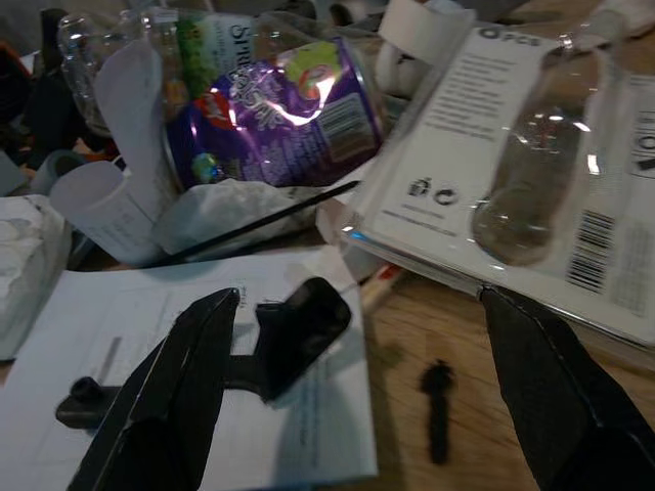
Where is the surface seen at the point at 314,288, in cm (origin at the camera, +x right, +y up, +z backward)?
(-0.4, -1.5, -12.6)

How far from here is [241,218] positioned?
177mm

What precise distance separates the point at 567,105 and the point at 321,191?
0.105 meters

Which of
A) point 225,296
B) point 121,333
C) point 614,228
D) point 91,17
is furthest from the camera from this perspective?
point 91,17

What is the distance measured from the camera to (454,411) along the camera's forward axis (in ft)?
0.370

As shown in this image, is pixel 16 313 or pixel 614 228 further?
pixel 16 313

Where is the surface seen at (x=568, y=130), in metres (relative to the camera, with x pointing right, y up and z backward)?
(0.091, 0.041, -0.156)

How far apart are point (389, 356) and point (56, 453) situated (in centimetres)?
10.5

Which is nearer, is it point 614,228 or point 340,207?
point 614,228

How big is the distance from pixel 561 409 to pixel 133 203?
6.71 inches

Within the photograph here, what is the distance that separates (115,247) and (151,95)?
0.239 ft

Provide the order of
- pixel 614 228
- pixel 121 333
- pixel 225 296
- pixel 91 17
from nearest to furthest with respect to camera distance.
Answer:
pixel 225 296 → pixel 614 228 → pixel 121 333 → pixel 91 17

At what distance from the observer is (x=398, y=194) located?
14.9 cm

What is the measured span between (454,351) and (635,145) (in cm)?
9.9

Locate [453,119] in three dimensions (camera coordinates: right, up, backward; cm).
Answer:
(5.1, 4.9, -16.8)

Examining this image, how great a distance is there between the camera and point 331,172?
187 mm

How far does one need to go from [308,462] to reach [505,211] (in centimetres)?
9.7

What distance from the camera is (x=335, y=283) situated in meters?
0.155

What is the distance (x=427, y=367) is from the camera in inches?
4.93

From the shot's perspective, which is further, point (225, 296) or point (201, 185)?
point (201, 185)

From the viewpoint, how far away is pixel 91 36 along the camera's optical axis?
218 millimetres

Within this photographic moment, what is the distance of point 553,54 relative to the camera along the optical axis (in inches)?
7.09

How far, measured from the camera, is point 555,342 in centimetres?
7.7
